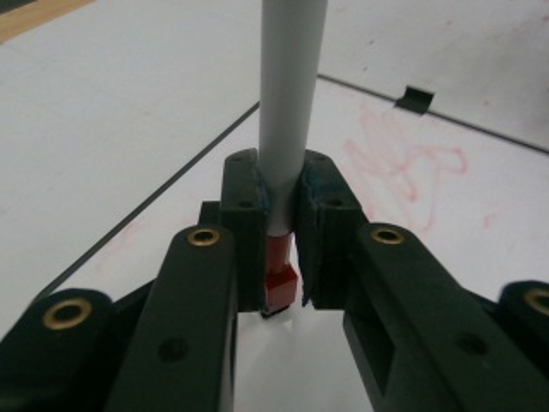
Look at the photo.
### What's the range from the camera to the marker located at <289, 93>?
3.1 inches.

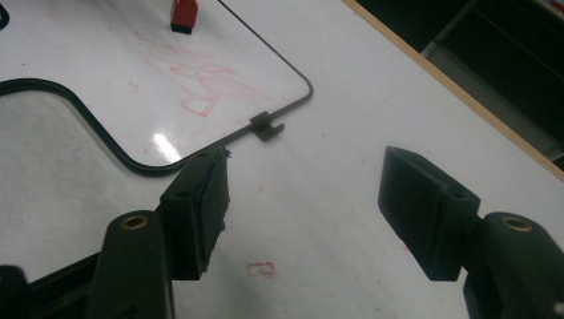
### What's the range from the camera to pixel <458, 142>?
11.7 inches.

